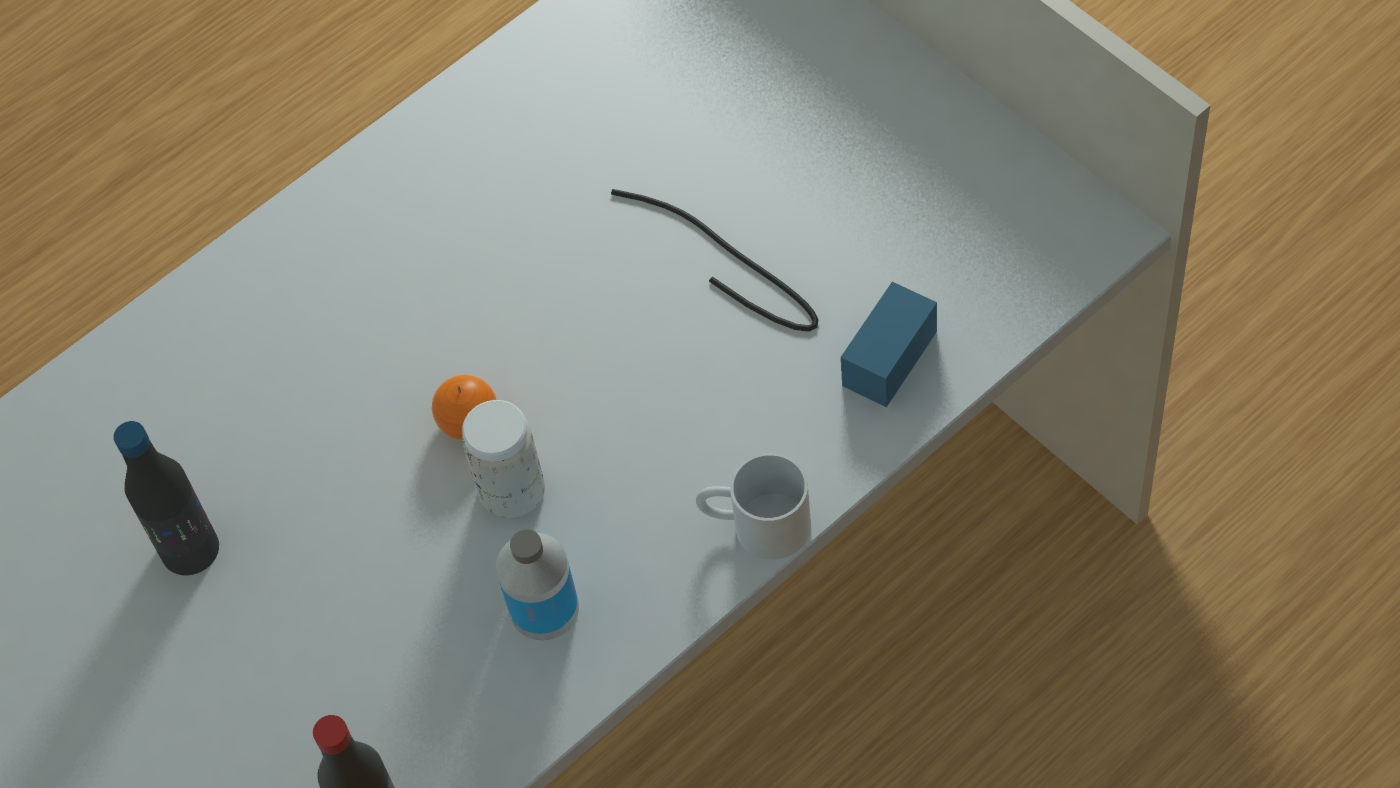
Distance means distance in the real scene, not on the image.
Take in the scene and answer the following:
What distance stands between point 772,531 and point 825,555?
770 millimetres

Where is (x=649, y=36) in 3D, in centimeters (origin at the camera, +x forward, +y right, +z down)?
(289.3, -5.7, -40.4)

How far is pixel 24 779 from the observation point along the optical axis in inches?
97.58

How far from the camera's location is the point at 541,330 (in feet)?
8.858

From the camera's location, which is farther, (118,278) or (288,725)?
(118,278)

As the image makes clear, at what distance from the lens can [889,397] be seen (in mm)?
2613

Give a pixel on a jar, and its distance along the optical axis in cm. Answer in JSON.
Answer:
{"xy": [503, 459], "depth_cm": 248.6}

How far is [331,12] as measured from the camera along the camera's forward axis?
12.387ft

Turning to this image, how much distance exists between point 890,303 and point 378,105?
128.9cm

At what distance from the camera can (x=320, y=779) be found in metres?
2.294

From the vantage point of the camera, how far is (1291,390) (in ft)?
10.899

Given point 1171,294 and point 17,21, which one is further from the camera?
point 17,21

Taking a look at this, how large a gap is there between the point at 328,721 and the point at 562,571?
1.003 feet

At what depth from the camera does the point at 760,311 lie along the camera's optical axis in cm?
268.4

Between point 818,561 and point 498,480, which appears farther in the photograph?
point 818,561

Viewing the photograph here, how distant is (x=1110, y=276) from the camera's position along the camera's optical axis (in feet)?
8.794

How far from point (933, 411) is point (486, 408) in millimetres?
460

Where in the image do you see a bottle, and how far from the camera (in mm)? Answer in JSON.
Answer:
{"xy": [537, 585], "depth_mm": 2427}

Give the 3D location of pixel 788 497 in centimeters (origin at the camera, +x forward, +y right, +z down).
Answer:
(256.9, 8.9, 10.4)
